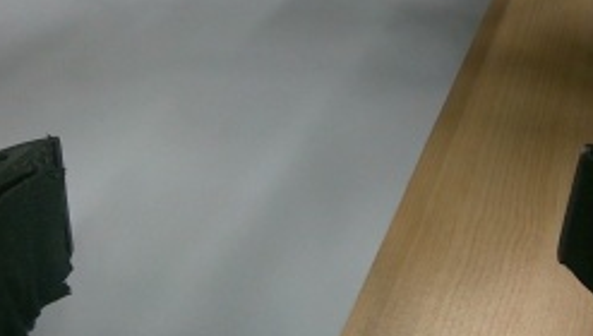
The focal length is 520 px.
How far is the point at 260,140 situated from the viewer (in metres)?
0.184

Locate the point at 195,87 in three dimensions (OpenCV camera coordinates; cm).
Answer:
(-3.8, -3.1, 19.5)

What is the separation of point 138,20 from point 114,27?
1.1 centimetres

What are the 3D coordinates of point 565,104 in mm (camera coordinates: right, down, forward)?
(125, -30, 249)

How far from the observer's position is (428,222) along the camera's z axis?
0.642 feet

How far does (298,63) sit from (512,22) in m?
0.143

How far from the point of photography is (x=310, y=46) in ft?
0.722

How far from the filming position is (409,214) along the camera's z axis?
196 mm

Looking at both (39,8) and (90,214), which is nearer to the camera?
(90,214)

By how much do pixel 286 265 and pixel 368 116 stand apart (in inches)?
2.83

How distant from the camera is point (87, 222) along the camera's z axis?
6.03 inches

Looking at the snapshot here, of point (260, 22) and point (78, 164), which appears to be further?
point (260, 22)

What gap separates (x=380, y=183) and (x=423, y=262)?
3.2 centimetres

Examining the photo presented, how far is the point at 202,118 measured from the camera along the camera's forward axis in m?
0.186

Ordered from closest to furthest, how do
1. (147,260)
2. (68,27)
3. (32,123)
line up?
(147,260)
(32,123)
(68,27)

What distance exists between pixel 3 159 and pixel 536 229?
184 mm

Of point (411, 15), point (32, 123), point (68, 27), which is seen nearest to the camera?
point (32, 123)

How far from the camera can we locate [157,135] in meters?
0.178

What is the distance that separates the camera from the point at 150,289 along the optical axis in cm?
14.4

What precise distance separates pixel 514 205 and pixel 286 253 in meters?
0.100

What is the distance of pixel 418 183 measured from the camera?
0.207 metres

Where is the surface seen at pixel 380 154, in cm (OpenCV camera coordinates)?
(3.0, -0.5, 18.8)

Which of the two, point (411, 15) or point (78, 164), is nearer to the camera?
point (78, 164)
